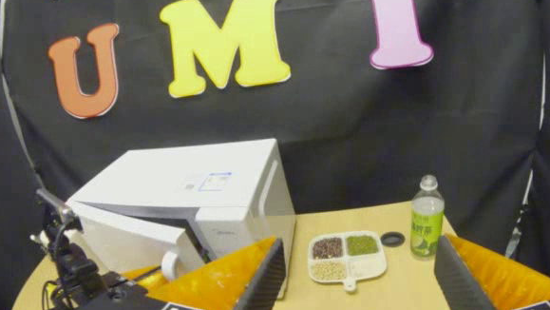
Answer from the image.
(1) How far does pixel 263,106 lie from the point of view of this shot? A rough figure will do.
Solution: About 805 mm
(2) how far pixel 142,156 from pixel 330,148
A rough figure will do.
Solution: About 505 mm
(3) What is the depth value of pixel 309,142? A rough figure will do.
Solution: About 812 mm
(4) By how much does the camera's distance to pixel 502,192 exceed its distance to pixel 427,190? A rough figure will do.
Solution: About 317 mm
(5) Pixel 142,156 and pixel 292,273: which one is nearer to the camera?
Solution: Pixel 292,273
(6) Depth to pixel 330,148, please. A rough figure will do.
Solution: About 809 mm
